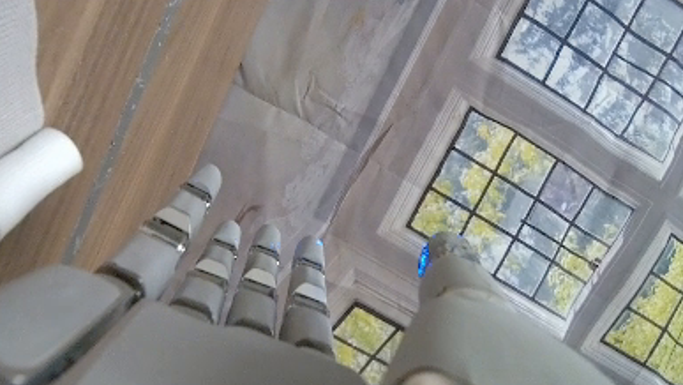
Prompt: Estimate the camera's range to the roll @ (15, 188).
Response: It's about 14 cm away.

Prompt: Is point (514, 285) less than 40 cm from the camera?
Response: no

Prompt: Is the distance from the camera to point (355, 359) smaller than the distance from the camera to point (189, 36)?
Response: no

